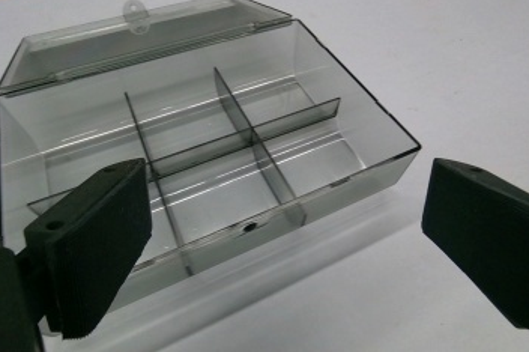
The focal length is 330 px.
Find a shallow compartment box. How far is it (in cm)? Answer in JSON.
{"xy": [199, 84], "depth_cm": 22.2}
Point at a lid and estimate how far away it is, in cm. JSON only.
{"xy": [83, 50], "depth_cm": 25.4}
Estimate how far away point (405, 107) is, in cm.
23.1
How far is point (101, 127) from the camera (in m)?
0.210
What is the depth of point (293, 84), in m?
0.241
